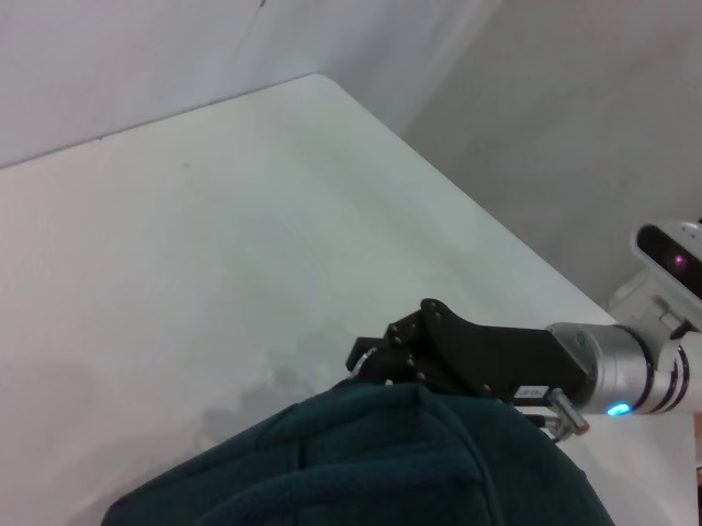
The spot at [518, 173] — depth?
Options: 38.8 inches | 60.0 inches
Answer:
60.0 inches
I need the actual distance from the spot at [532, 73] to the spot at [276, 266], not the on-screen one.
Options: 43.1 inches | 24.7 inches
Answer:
43.1 inches
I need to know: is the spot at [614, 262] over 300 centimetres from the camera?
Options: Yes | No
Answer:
No
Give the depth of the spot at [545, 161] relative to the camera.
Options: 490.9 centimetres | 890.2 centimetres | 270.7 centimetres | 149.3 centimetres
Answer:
149.3 centimetres
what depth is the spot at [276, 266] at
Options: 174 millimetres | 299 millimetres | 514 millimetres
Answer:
514 millimetres
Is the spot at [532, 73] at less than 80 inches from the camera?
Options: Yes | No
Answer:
Yes
